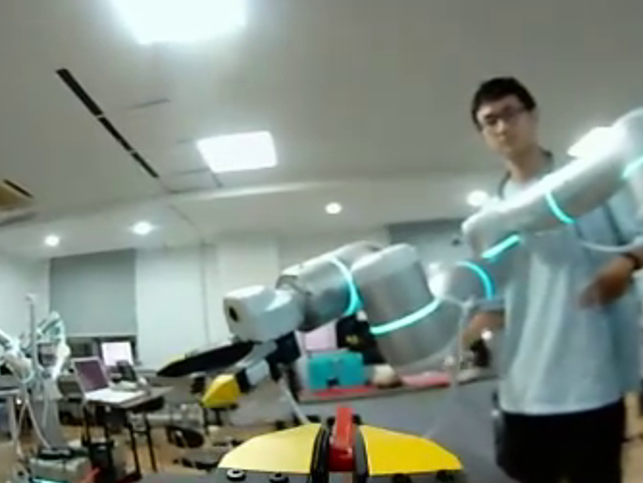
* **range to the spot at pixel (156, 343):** 5.0 m
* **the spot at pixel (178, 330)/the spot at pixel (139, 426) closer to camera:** the spot at pixel (139, 426)
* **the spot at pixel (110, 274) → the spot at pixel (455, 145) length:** 4.7 m
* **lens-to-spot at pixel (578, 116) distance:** 3.0 m
